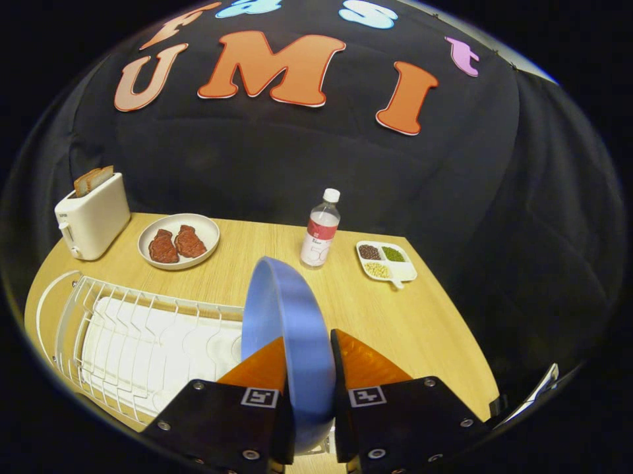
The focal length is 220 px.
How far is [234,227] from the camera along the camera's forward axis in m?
0.514

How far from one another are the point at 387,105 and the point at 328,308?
0.582 metres

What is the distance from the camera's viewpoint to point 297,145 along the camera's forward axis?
508mm

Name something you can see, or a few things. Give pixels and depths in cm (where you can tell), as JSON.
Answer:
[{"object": "wooden table", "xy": [399, 322], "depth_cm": 36.0}, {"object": "red label", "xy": [320, 231], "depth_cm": 38.7}, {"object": "white wire dish rack", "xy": [135, 335]}, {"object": "white toaster", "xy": [92, 213]}, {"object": "blue plate", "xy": [287, 322], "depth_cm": 9.7}]

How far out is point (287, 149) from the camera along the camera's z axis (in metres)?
0.510

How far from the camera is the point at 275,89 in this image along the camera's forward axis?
401 millimetres

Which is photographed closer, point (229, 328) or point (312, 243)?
point (229, 328)

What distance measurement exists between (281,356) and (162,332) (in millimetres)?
252

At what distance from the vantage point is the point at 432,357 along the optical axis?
0.960ft

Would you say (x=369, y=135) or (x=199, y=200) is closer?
(x=369, y=135)

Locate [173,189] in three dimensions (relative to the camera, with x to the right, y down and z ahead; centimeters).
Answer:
(-42.4, -16.6, 52.7)

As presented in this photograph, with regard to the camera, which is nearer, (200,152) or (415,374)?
(415,374)

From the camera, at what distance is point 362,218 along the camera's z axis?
0.668m

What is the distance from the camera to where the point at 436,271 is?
2.715 ft

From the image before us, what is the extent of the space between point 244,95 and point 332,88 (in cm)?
21.7

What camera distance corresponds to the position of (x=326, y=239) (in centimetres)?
39.8

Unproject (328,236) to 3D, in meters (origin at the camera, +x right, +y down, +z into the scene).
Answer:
(0.021, -0.002, 0.394)

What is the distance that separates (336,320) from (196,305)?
22.6 centimetres
